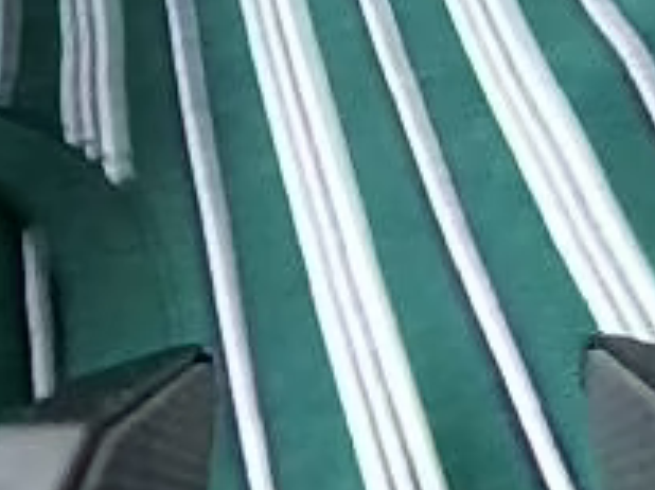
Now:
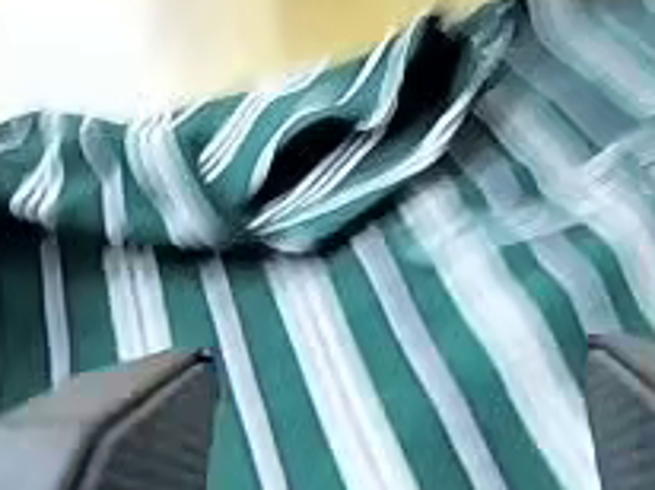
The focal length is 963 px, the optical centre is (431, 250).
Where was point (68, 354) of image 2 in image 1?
[191, 10]
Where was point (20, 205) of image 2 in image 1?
out of view
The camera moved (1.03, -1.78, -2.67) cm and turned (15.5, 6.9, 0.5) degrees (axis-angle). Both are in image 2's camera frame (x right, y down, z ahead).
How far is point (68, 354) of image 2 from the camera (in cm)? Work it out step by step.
Match in image 1: (191, 10)
Lens distortion: small
Corrected for the turn = (191, 10) rotated by (-15.5, -6.9, -0.5) degrees = (71, 274)
Parallax in y = 274 - 354 = -80 px
Pixels from centre = 274 - 250 = 24 px
Depth = (focal length · move down - pixels from centre · move ahead) / parallax = (963 · (-1.78) - 24 · (-2.67)) / (-80) = (-1714.14 - (-64.08)) / (-80) = -1650.06 / (-80) = 20.6 cm
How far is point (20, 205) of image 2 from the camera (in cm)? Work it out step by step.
Match in image 1: out of view, so can't triangulate
Depth ≈ 23.1 cm
